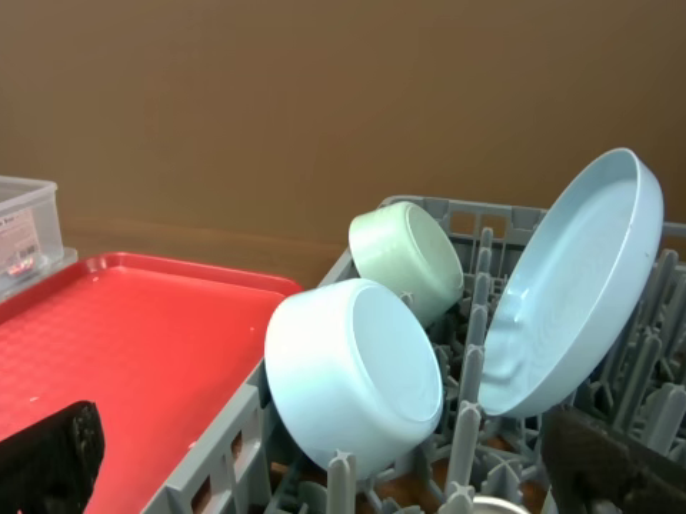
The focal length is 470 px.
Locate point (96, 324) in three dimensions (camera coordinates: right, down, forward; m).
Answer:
(-0.248, 0.068, 0.454)

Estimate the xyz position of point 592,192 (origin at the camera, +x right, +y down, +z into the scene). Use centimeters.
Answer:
(18.0, -4.7, 34.1)

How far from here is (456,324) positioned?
17.21 inches

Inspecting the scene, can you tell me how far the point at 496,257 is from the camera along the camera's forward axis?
20.85 inches

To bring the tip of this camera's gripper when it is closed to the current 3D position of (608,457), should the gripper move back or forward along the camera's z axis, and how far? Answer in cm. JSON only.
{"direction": "back", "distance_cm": 1.8}

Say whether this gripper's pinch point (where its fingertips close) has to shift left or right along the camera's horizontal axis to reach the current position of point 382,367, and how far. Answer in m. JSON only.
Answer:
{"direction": "right", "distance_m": 0.025}

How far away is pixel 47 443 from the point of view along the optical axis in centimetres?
7.4

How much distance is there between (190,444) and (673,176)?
55.6 centimetres

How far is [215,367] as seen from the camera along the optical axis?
15.69 inches

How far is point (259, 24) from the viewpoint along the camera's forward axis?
55.9 centimetres

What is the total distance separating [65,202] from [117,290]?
0.334 meters

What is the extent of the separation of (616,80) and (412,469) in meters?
0.449

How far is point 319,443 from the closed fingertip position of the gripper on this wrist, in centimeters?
15.3

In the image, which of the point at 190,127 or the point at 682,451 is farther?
the point at 190,127

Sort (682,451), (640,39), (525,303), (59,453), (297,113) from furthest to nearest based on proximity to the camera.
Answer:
1. (297,113)
2. (640,39)
3. (525,303)
4. (682,451)
5. (59,453)

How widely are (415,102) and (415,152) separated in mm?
59

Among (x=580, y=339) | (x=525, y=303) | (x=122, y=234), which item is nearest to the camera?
(x=580, y=339)

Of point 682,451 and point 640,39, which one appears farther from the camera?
point 640,39

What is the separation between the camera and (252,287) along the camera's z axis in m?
0.527

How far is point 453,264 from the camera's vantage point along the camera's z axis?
16.31 inches

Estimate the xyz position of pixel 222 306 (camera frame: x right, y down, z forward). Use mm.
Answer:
(-129, 53, 490)

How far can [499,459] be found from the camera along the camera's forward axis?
28.4cm

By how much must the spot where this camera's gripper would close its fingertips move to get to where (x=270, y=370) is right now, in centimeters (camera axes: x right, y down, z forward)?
(-3.4, 2.5, 14.8)

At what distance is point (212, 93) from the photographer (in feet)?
1.998

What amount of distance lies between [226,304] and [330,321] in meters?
0.275

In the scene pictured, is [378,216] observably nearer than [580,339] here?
No

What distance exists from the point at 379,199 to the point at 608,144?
0.266 m
